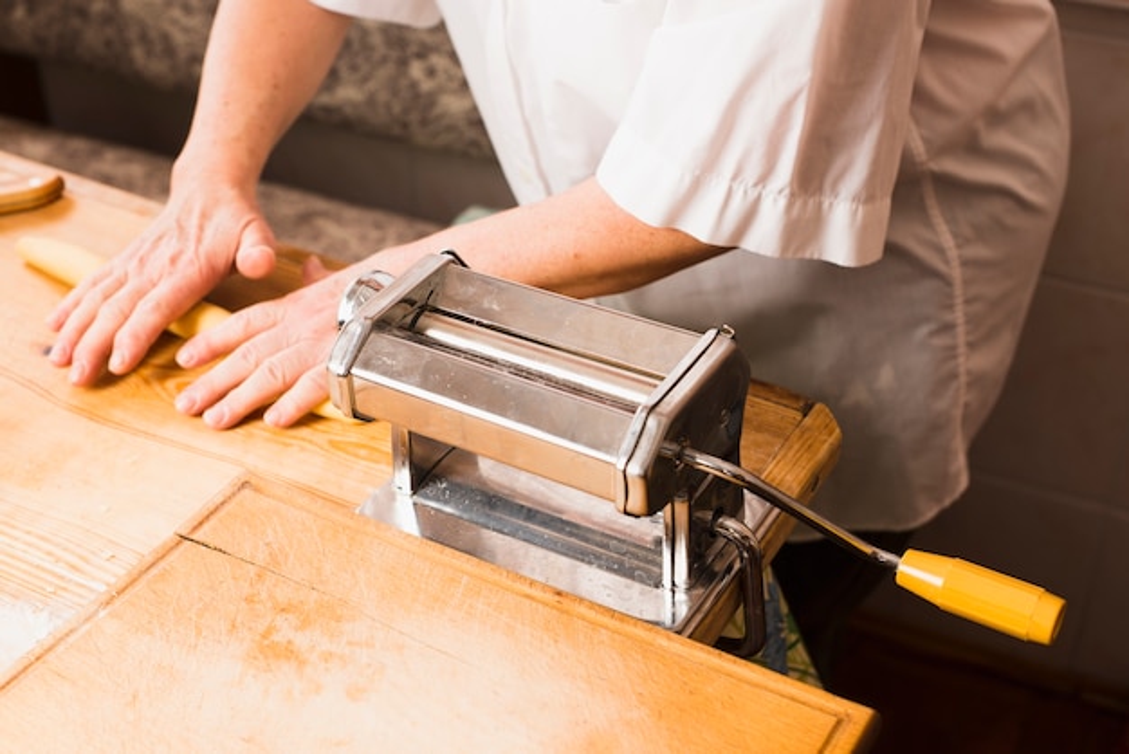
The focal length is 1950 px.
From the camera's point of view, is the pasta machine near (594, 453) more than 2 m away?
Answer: No
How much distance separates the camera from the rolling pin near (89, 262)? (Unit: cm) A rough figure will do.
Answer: Estimated at 119 cm.
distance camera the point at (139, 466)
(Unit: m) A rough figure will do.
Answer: About 1.03 m from the camera.
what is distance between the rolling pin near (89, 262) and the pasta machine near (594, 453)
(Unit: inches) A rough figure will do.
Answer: 18 in or so.
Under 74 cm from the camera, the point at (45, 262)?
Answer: No
